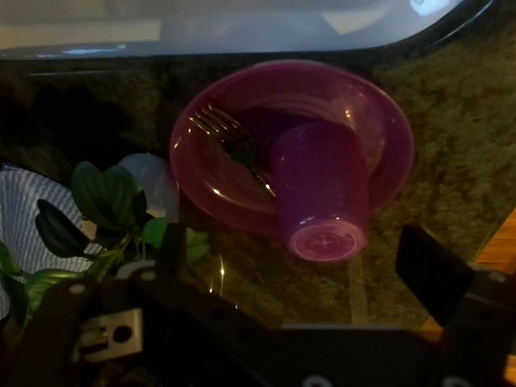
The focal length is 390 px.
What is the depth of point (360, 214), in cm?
25.8
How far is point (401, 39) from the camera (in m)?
0.26
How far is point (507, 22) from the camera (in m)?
0.23
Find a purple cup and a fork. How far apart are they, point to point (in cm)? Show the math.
Purple cup: pixel (317, 152), depth: about 27.7 cm
Fork: pixel (212, 120), depth: about 29.3 cm
Difference across the image: about 7.9 cm
Depth difference = 29.3 - 27.7 = 1.6 cm
Total distance = sqrt(difference across the image^2 + depth difference^2) = sqrt(7.9^2 + 1.6^2) = 8.1 cm
